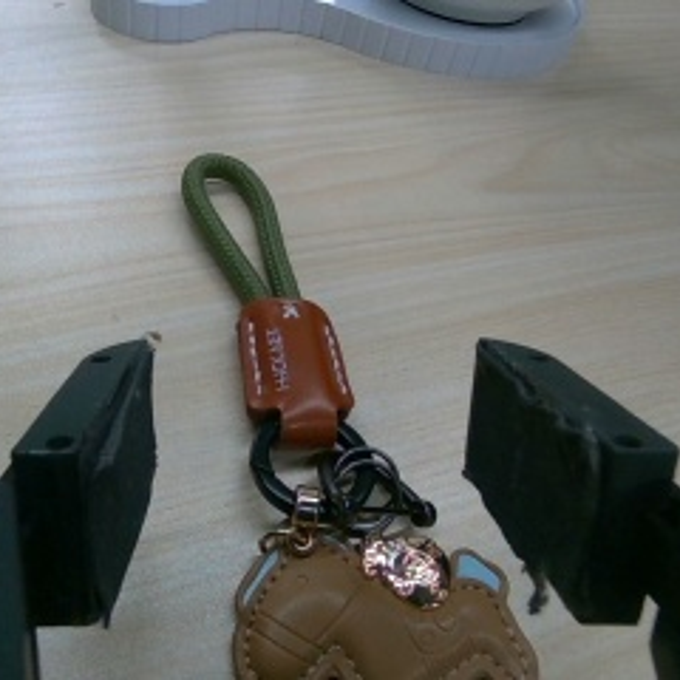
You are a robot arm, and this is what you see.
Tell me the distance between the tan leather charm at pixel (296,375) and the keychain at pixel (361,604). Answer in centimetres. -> Estimated: 5.0 centimetres.
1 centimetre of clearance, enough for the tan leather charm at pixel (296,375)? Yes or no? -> no
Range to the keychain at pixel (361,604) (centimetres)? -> 11.3 centimetres.
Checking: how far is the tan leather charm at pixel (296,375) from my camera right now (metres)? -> Estimated at 0.139 metres.
